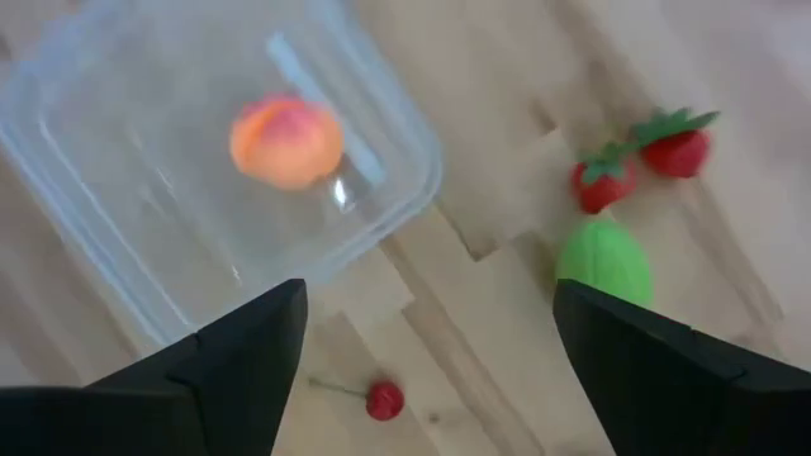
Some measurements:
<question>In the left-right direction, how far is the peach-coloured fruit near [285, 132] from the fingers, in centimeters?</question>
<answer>About 7.3 cm to the left.</answer>
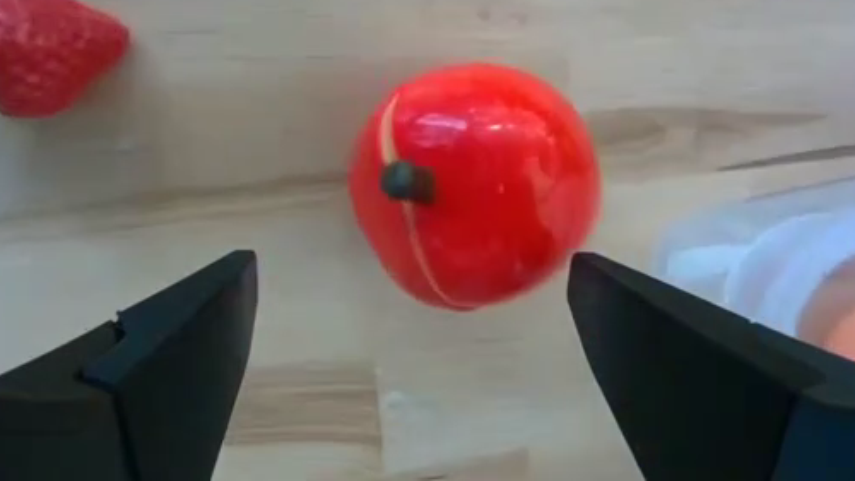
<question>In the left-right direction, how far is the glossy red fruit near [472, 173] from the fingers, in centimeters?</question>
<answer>About 1.2 cm to the right.</answer>
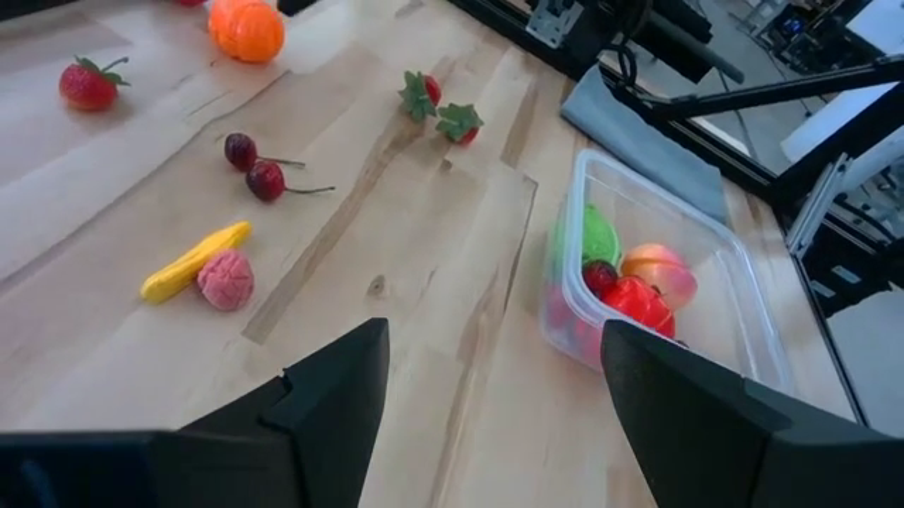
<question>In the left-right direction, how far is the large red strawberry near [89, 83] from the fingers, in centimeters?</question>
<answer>About 21.9 cm to the left.</answer>
